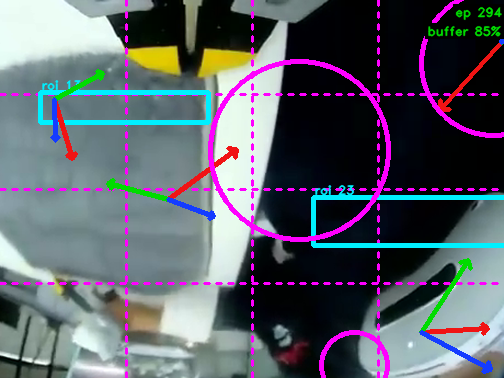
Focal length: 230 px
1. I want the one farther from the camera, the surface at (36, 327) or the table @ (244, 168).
the surface at (36, 327)
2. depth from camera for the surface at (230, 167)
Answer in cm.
around 17.8 cm
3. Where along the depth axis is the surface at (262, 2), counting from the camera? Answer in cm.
around 5.5 cm
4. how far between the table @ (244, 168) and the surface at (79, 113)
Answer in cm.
around 12.7 cm
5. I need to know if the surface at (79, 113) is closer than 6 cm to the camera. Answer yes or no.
no
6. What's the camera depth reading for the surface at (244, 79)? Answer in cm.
around 12.7 cm
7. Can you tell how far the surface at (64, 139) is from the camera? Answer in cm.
around 12.1 cm
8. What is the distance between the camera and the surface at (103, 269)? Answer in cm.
around 24.3 cm
